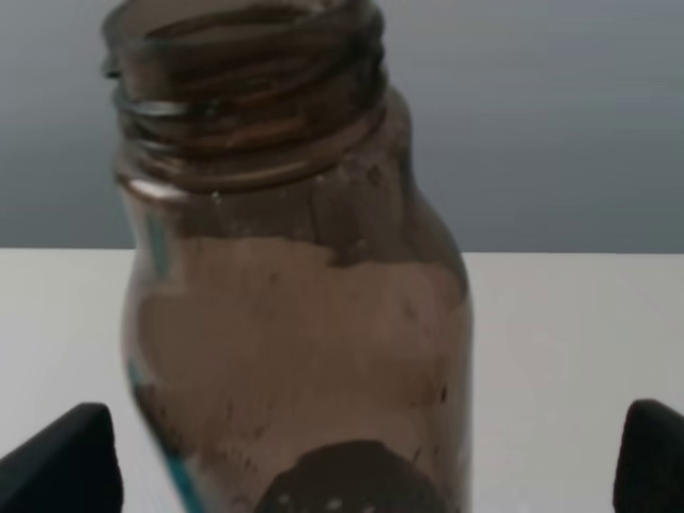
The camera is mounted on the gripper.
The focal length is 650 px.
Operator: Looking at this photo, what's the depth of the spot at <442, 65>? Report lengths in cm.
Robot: Looks like 43.4cm.
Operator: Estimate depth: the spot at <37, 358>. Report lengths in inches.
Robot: Close to 13.4in.
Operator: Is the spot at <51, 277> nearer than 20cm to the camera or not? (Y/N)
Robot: N
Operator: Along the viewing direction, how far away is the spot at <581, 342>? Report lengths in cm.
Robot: Approximately 31.2cm.
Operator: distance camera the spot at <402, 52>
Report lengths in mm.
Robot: That's 434mm.
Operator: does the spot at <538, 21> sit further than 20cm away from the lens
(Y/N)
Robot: Y
